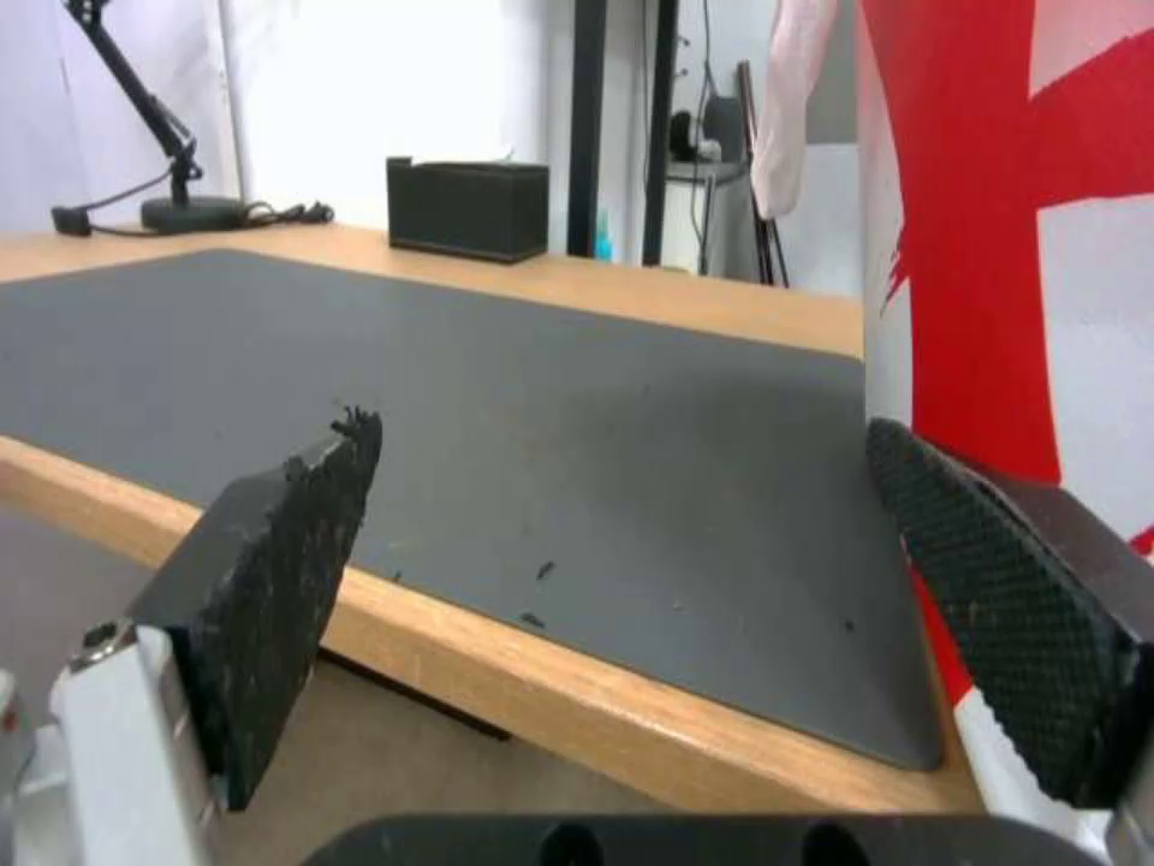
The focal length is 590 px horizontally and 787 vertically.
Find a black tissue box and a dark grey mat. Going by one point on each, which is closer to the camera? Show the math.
Black tissue box: pixel (465, 207), depth ≈ 80.1 cm
Dark grey mat: pixel (482, 409), depth ≈ 41.2 cm
Compare the depths: 41.2 < 80.1
Closer: dark grey mat
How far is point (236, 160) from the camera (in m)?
1.084
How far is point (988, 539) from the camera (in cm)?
9.1
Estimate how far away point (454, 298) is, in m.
0.629
